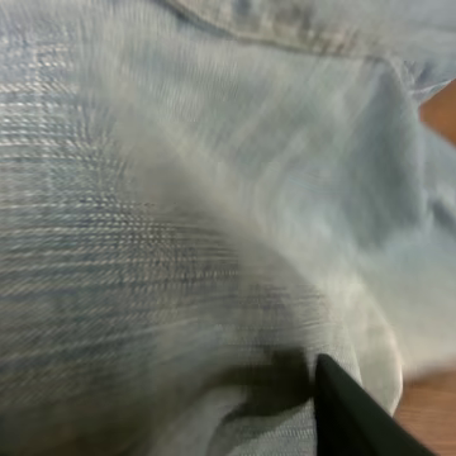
(1) For alignment with the denim seen at (160, 208), what lateral step should the arm take (cm)?
Solution: left: 2.9
(2) From the fingertips, how far forward (along the gripper axis) is the denim seen at (160, 208) (cm)?
Solution: 7.6
(3) How much up or down, in end-effector terms, separates the jaws' aim from the denim seen at (160, 208) (cm)?
Solution: up: 0.9
